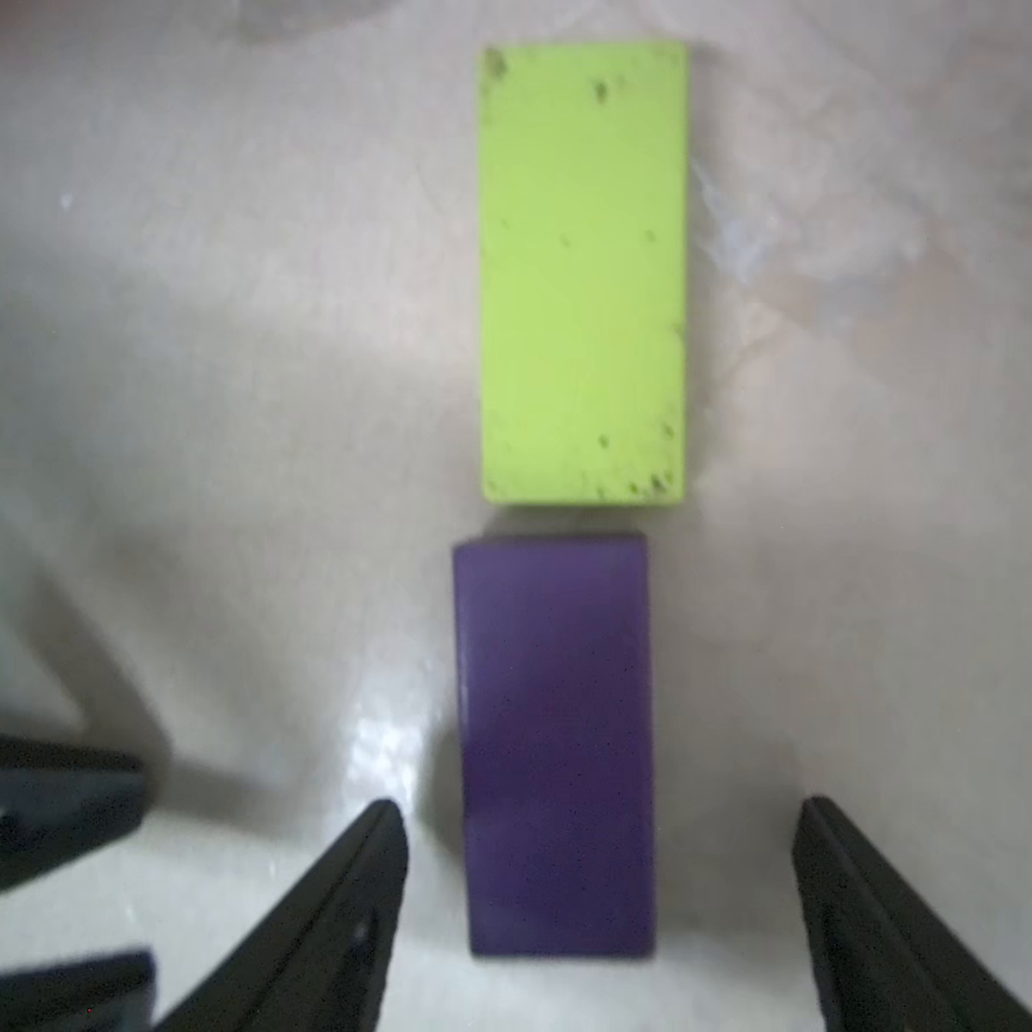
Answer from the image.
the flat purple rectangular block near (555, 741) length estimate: 6.1 cm
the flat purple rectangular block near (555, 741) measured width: 2.9 cm
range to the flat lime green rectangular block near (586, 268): 8.3 cm
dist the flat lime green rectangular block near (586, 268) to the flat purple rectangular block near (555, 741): 6.5 cm
